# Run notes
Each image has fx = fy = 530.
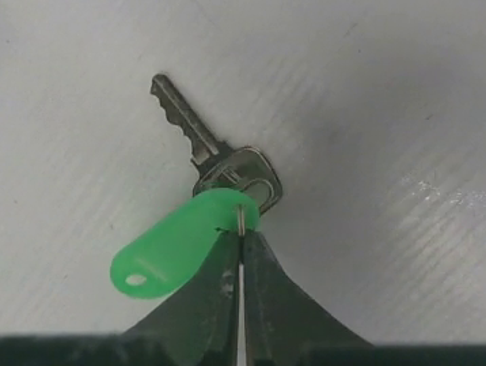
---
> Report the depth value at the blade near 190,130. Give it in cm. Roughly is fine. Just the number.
16
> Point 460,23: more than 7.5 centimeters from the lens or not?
yes
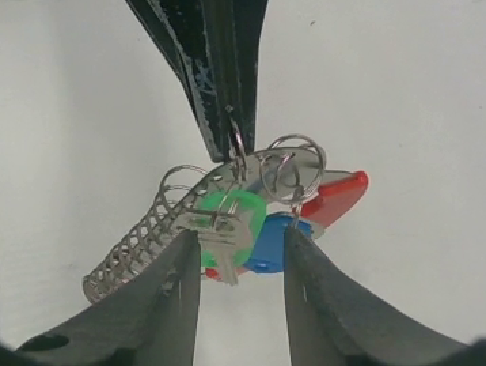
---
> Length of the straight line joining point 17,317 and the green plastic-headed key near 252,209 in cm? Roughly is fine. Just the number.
21
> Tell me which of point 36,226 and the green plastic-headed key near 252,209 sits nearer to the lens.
green plastic-headed key near 252,209
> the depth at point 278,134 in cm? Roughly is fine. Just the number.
40
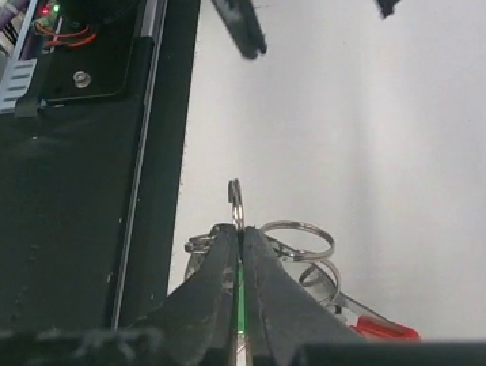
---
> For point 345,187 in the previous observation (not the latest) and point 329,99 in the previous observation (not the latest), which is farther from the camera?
point 329,99 in the previous observation (not the latest)
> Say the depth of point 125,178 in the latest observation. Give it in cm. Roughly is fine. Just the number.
37
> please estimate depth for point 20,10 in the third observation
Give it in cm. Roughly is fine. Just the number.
49
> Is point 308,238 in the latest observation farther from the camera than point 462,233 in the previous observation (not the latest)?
no
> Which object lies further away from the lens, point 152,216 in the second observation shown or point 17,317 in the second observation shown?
point 17,317 in the second observation shown
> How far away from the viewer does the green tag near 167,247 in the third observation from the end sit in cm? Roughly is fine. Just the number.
15
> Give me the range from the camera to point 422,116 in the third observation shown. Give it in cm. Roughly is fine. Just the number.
35
